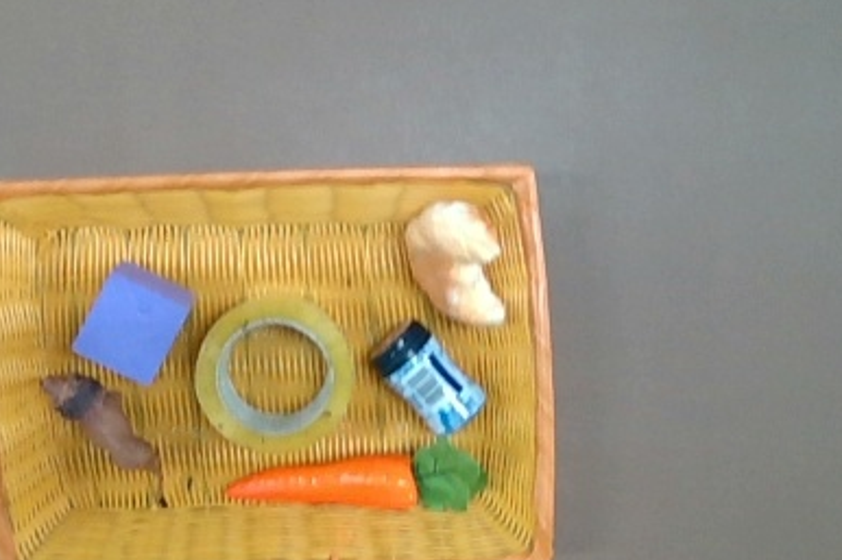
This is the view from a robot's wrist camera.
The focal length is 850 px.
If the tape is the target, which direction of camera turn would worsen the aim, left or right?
right
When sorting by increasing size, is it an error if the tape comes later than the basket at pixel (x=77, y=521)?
yes
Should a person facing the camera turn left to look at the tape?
no
